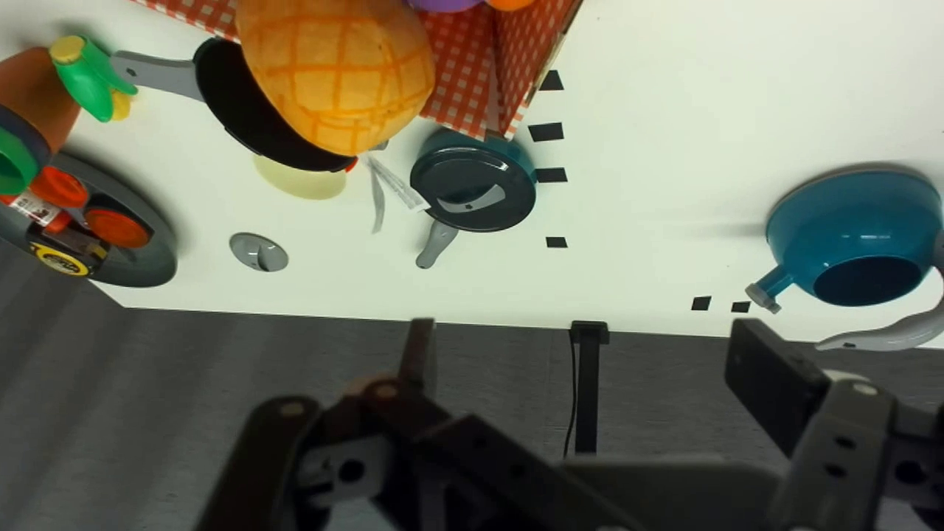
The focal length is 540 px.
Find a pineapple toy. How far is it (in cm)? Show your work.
Location: (339, 54)
Opposite edges: (254, 77), (434, 77)
Size in the image = 434 - 254 = 180 px
Real size ≈ 8.2 cm
Distance from the camera = focal length × real size / size in the image = 540 × 8.2 / 180 = 24.6 cm
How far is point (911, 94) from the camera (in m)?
0.374
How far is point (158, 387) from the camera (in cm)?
127.5
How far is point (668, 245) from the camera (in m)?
0.550
